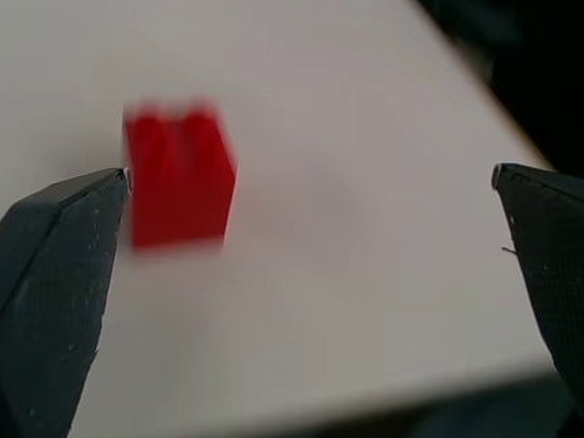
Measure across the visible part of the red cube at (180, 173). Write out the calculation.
Actual span ~ 4.1 cm
Edges: (177, 115), (185, 242)
Span in pixels = sqrt((185 - 177)**2 + (242 - 115)**2) = 127 px
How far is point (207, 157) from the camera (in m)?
0.16
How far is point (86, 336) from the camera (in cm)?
8.0
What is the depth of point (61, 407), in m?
0.07
